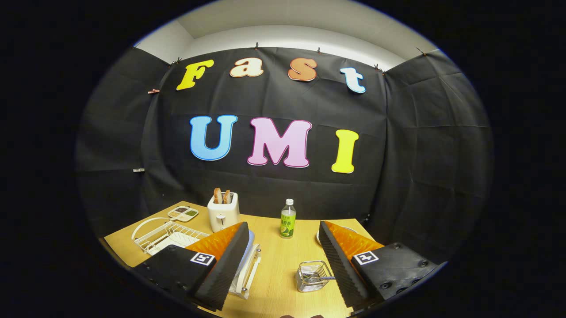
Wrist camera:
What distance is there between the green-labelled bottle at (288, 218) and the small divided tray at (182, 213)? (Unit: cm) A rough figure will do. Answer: 57 cm.
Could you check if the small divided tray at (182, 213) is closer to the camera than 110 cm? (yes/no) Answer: Yes.
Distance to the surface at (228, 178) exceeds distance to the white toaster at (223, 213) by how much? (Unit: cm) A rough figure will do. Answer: 29 cm.
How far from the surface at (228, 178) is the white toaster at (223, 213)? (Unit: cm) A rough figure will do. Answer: 33 cm.
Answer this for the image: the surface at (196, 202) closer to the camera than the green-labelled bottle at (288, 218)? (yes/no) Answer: No.
